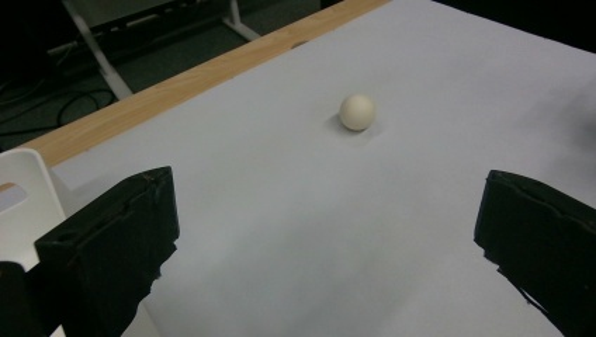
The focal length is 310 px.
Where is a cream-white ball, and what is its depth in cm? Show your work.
Pixel: (359, 108)
Endpoints: (357, 94), (357, 129)
Apparent size = 129 - 94 = 35 px
Physical size: about 3.8 cm
Distance = focal length * physical size / apparent size = 310 * 3.8 / 35 = 33.7 cm
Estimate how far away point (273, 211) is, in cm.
28.6
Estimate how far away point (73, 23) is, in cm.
137.1
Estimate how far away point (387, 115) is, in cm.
36.6
